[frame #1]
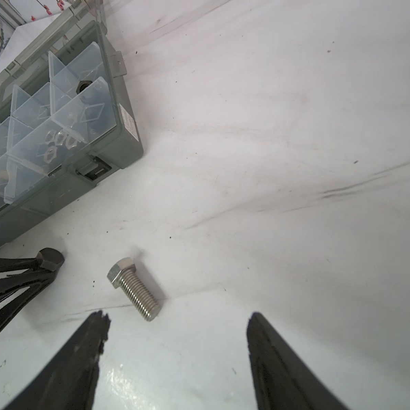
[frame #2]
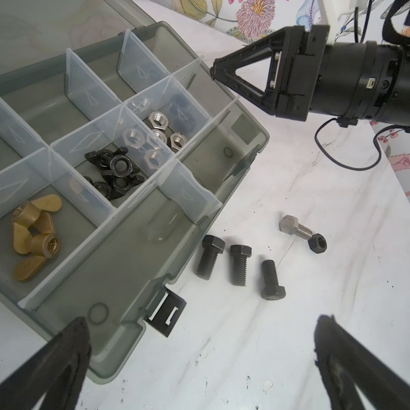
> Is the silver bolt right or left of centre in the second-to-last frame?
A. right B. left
B
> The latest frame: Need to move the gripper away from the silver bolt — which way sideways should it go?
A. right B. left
B
